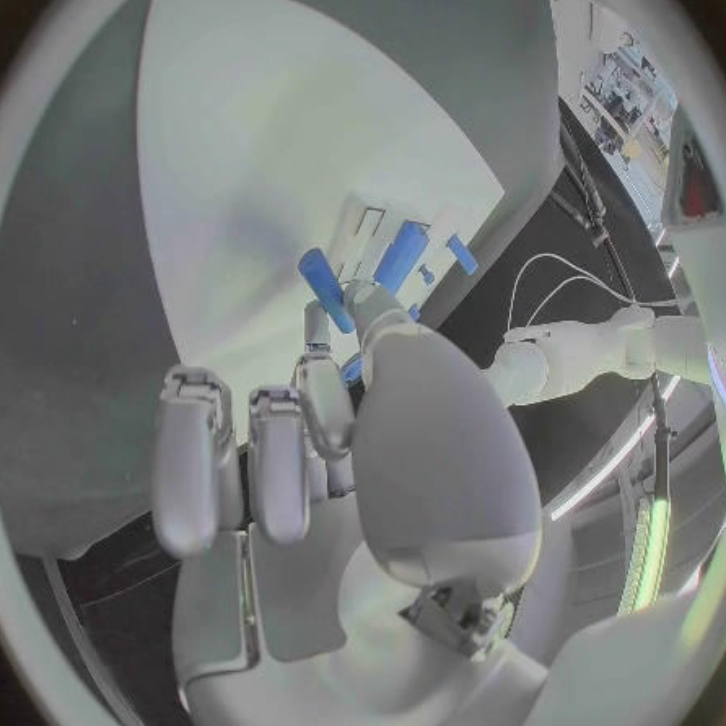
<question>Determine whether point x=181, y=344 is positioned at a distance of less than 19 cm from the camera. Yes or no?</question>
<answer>yes</answer>
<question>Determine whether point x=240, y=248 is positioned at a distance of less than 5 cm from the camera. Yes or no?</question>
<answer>no</answer>
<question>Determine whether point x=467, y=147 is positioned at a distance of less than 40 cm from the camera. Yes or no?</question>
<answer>yes</answer>
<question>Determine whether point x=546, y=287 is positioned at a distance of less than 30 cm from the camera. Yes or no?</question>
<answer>no</answer>
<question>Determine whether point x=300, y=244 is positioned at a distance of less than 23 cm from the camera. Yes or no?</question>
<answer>yes</answer>
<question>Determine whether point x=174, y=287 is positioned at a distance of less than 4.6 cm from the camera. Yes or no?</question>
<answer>no</answer>
